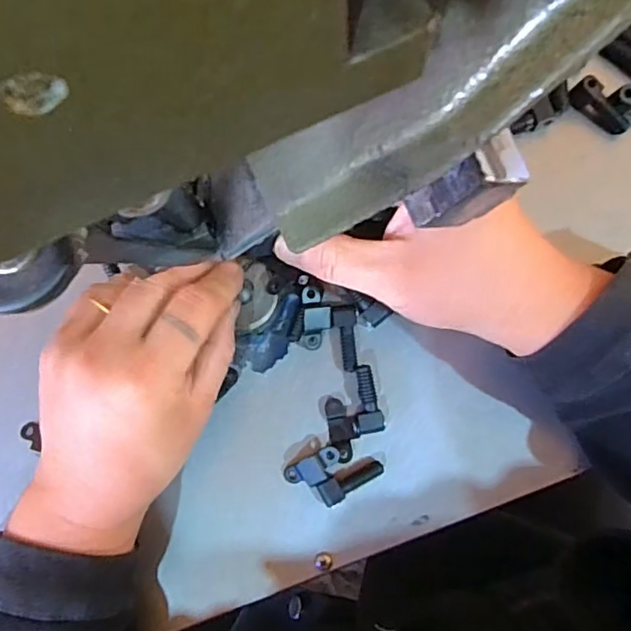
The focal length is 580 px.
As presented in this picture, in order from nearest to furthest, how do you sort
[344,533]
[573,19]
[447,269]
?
[573,19], [447,269], [344,533]

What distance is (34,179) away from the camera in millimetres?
96

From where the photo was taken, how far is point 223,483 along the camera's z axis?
310mm

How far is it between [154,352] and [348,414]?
0.407ft

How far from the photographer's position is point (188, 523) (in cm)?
30.8

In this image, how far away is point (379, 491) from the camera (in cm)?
30.6

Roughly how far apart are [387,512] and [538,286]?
144mm

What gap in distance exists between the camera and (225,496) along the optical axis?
31.0cm

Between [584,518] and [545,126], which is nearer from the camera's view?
[545,126]

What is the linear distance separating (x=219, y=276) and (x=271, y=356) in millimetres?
71

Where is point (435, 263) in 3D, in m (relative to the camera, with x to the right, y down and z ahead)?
(0.046, -0.019, 0.229)

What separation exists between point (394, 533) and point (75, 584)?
16.0cm

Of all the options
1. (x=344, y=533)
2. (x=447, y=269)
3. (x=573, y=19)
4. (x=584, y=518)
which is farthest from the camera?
(x=584, y=518)

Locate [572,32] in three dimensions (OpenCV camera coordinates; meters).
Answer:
(0.040, -0.044, 0.097)

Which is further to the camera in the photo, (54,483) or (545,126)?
(545,126)

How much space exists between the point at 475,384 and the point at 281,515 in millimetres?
127

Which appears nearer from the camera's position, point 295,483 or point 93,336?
point 93,336

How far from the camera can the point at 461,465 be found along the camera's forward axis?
12.03 inches

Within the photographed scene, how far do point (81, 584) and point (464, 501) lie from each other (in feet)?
0.63

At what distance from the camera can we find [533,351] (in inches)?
9.55

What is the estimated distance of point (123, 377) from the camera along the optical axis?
22.0 cm

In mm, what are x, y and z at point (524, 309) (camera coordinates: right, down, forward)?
(82, -2, 234)

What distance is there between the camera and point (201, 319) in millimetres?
236
